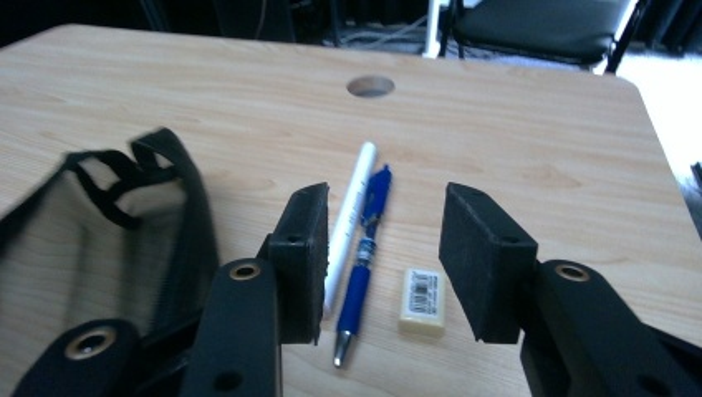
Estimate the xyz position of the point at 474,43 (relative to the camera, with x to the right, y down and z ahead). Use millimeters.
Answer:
(326, -406, 942)

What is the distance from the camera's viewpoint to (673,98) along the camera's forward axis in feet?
4.477

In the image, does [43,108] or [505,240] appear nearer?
[505,240]

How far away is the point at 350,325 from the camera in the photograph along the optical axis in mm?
180

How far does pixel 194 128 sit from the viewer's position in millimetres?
336

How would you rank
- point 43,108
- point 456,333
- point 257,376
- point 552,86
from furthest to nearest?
point 43,108, point 552,86, point 456,333, point 257,376

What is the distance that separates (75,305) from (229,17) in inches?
55.41

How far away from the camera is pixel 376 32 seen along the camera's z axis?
195.6 cm

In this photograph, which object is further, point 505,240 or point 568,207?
point 568,207

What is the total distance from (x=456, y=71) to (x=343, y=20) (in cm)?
159.0

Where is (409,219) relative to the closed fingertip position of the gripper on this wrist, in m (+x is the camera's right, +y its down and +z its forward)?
(0.031, 0.008, 0.128)

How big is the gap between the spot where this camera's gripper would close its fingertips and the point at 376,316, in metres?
0.098

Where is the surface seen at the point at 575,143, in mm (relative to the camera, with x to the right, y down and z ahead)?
(181, -44, 287)

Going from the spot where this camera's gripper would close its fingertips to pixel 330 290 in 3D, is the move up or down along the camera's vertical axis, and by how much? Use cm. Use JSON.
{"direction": "down", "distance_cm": 4.3}

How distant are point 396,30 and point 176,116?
72.92 inches

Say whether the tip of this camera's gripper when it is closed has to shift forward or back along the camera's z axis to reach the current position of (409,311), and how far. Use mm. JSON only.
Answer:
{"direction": "forward", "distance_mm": 67}

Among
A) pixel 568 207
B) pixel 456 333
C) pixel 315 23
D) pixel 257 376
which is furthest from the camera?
pixel 315 23

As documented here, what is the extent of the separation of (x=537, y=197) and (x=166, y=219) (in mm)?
259

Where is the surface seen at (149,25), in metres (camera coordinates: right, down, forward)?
(-0.752, -0.648, 1.339)

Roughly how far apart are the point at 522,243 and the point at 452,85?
32.8cm

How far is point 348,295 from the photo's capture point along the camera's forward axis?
0.629 ft

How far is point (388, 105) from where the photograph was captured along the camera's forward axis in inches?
13.58

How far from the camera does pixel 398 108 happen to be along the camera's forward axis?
34.1 cm

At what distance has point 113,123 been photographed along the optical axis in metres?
0.351

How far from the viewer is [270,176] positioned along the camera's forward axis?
28.0 cm

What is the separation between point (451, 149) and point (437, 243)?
9.9 cm

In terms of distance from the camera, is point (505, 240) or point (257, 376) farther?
point (505, 240)
